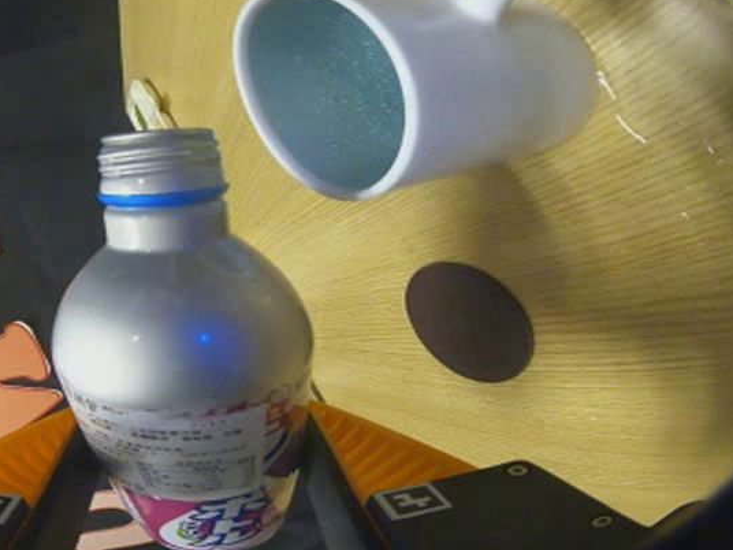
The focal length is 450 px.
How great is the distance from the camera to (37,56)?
1.588ft

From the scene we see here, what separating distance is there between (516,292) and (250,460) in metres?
0.124

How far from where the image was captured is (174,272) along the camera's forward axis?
81mm

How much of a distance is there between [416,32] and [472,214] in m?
0.111

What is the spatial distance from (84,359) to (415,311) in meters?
0.176

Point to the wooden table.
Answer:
(665, 289)

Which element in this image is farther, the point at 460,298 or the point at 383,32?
the point at 460,298

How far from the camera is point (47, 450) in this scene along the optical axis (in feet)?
0.266

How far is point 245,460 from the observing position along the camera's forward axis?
0.094 meters

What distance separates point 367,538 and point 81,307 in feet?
0.263

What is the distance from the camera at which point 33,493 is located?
63mm

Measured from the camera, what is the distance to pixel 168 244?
0.270 ft

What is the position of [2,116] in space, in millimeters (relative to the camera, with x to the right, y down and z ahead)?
(-520, -282, 464)

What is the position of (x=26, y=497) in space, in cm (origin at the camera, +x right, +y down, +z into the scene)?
(-6.2, 5.5, 6.1)

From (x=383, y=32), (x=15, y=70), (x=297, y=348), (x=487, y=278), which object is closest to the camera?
(x=383, y=32)

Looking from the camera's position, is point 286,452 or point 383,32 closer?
point 383,32

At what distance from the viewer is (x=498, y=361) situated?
197mm

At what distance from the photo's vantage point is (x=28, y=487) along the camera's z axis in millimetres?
65
